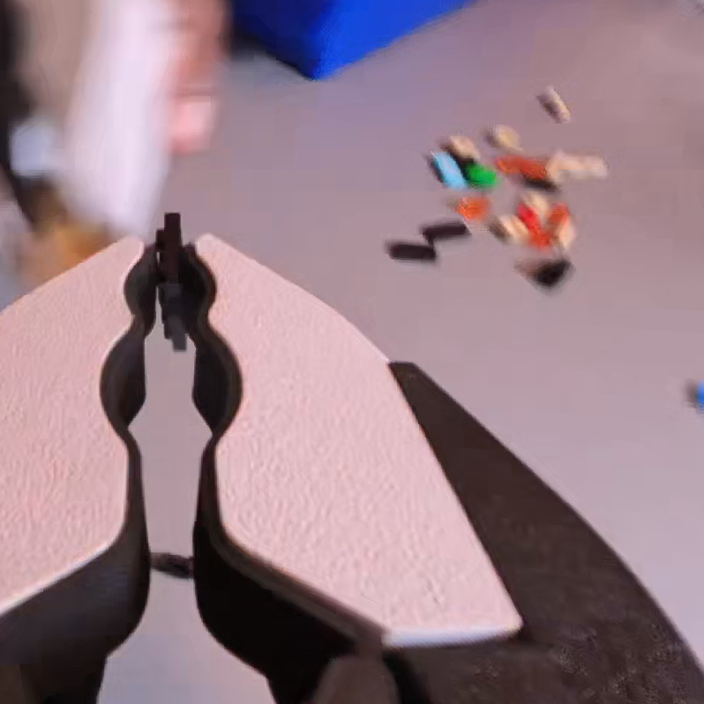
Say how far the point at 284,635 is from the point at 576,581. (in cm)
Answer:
The point at 284,635 and the point at 576,581 sit about 2.8 centimeters from each other.
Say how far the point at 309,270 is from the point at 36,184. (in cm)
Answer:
The point at 309,270 and the point at 36,184 sit about 12.1 centimeters from each other.
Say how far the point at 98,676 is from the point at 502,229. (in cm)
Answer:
The point at 98,676 and the point at 502,229 sit about 21.5 centimeters from each other.
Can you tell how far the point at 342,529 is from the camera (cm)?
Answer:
The estimated depth of the point at 342,529 from the camera is 7.7 centimeters.
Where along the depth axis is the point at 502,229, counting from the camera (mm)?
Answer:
Along the camera's viewing axis, the point at 502,229 is 297 millimeters out.
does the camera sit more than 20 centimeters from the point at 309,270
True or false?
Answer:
true
